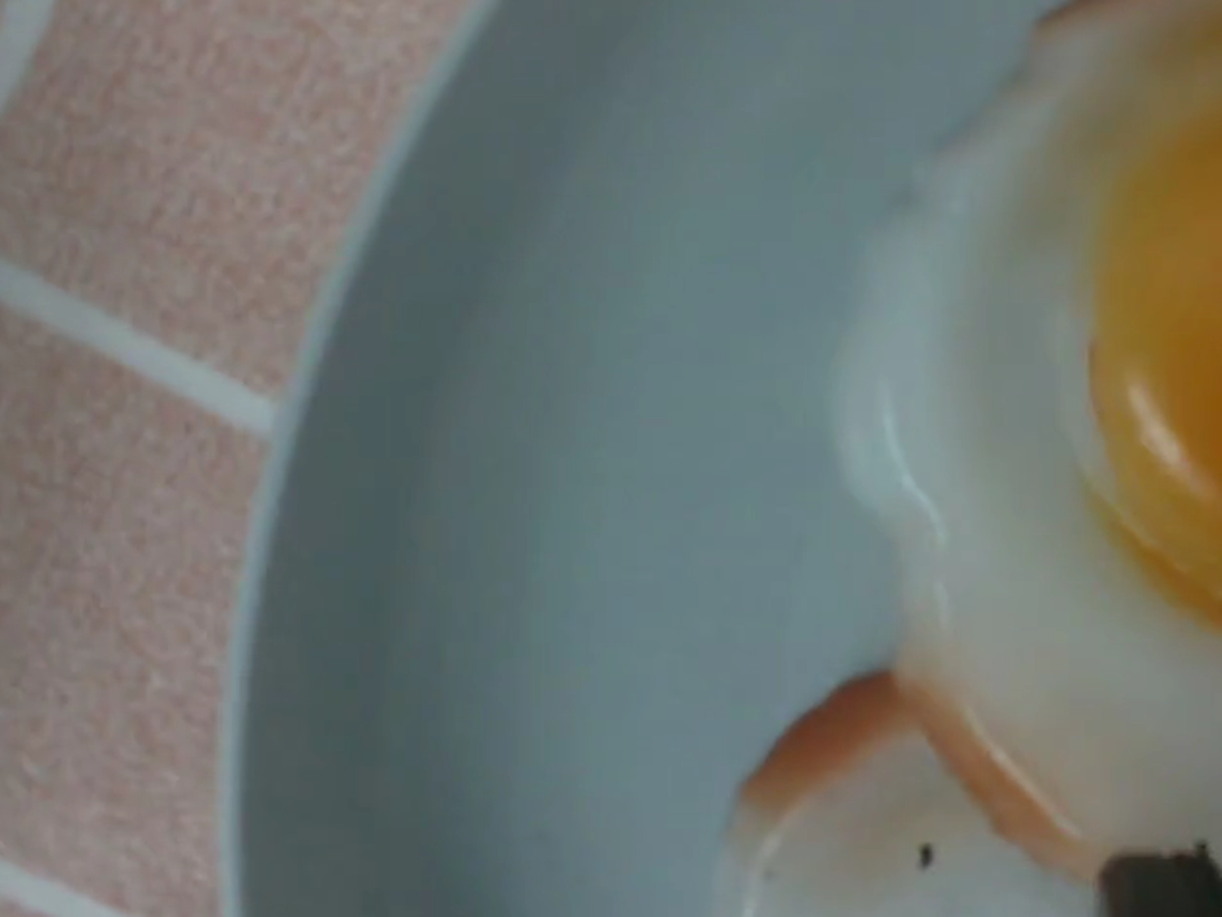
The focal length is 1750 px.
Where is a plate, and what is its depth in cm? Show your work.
Position in the image: (572, 570)
Opposite edges: (326, 310), (888, 566)
Apparent size = √((888 − 326)² + (566 − 310)²) = 618 px
Real size ≈ 4.6 cm
Distance = focal length × real size ÷ apparent size = 1750 × 4.6 ÷ 618 = 13.0 cm
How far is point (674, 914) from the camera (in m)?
0.14
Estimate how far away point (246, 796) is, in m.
0.13
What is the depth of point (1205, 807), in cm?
12.7
